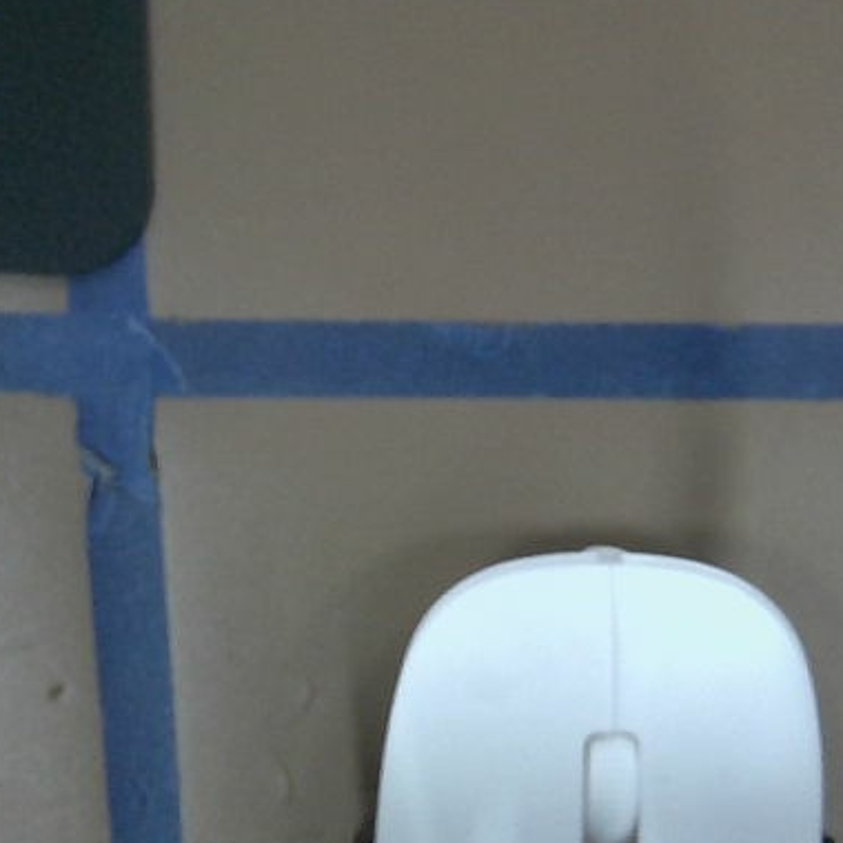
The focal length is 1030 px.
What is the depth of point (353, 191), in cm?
12.9
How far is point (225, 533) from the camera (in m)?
0.138
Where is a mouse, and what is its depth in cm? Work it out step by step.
Position in the image: (597, 833)
Opposite edges: (380, 800), (819, 800)
Size in pixels = 819 − 380 = 439 px
True size ≈ 5.5 cm
Depth = focal length × true size / size in pixels = 1030 × 5.5 / 439 = 12.9 cm
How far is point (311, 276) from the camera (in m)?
0.131
